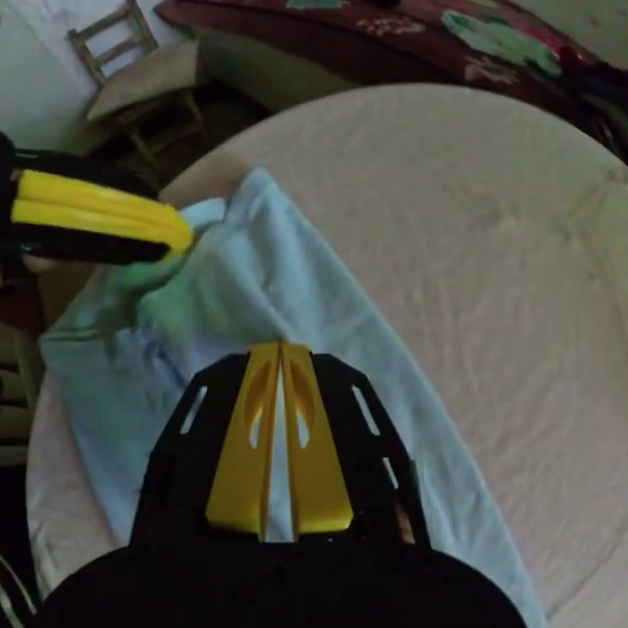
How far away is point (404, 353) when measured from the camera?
0.185 metres

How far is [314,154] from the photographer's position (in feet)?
0.816

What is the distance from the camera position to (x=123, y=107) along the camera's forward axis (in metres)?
0.857

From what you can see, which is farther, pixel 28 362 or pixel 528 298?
pixel 28 362

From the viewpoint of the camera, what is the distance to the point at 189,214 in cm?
21.2

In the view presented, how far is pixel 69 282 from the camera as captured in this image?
1134mm

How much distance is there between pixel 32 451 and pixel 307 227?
32.6 cm

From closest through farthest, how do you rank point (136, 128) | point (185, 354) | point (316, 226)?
point (185, 354)
point (316, 226)
point (136, 128)

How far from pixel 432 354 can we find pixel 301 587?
169 mm

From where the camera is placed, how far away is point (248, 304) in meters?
0.198

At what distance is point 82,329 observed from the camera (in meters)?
0.191

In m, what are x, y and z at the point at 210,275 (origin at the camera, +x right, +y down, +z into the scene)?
(-0.075, -0.030, 0.206)

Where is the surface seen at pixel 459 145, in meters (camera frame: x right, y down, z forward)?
(0.149, -0.171, 0.252)

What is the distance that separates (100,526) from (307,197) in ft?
1.041

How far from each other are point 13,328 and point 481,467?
1.408 metres

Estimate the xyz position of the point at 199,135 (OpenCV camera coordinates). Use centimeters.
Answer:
(-53.7, -90.6, 124.7)

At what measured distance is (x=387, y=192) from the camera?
0.230m

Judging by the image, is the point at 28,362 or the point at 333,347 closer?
the point at 333,347

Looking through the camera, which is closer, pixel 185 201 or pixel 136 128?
pixel 185 201

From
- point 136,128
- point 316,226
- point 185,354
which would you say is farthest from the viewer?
point 136,128

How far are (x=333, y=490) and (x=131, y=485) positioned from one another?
0.594 ft

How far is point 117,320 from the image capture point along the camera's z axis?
194mm

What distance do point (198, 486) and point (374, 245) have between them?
0.635ft
